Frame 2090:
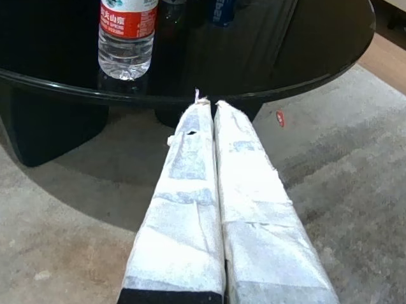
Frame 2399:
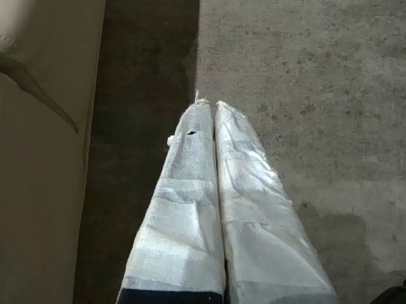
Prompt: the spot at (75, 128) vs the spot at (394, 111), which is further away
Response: the spot at (394, 111)

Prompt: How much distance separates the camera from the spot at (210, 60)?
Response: 699 millimeters

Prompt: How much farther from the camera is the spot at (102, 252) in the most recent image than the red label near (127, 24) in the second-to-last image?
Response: 184 millimeters

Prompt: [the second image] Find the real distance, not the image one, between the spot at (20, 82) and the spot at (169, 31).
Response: 437 millimeters

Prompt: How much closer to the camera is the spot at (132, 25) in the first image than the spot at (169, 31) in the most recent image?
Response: 253 millimeters

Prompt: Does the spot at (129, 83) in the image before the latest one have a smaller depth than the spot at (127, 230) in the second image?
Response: yes

